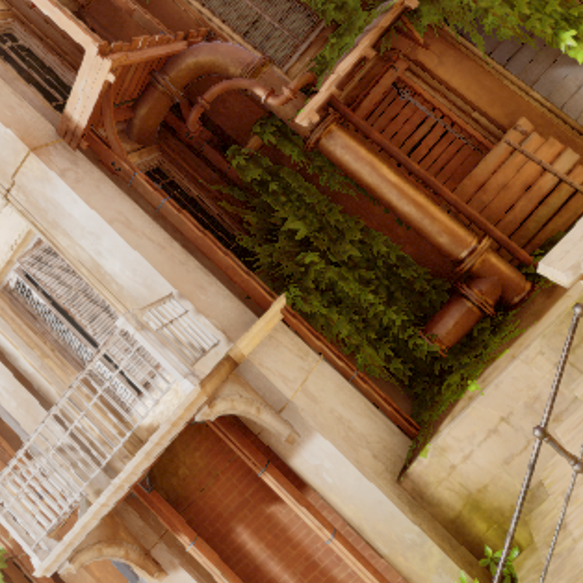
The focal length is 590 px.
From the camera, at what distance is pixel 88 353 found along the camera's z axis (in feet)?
28.8

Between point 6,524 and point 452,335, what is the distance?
624 cm

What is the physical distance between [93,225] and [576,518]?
622cm

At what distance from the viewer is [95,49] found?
23.6 ft

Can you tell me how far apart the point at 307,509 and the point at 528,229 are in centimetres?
518

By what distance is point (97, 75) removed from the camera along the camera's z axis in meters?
7.37

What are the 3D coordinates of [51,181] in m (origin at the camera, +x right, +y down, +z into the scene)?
(-3.29, -1.52, 7.73)

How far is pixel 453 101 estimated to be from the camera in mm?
9361

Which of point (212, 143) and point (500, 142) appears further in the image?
point (212, 143)

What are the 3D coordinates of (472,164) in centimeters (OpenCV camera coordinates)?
(283, -206, 949)

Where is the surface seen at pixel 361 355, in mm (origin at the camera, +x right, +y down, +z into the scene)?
(924, 821, 8538)

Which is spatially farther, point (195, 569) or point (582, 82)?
point (582, 82)

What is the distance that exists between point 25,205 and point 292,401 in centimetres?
455

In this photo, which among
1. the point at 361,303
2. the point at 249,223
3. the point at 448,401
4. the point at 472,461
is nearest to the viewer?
the point at 472,461

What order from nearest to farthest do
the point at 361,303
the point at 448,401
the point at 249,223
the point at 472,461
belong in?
the point at 472,461
the point at 448,401
the point at 361,303
the point at 249,223

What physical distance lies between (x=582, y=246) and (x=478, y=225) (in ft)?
14.2

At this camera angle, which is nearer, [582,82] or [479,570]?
[479,570]

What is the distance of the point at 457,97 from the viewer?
9326 mm

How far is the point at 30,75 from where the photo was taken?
31.4 ft

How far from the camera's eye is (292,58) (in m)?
9.77

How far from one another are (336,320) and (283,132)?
9.85 feet

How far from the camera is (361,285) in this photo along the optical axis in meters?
8.99

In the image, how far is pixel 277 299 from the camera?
26.7 feet
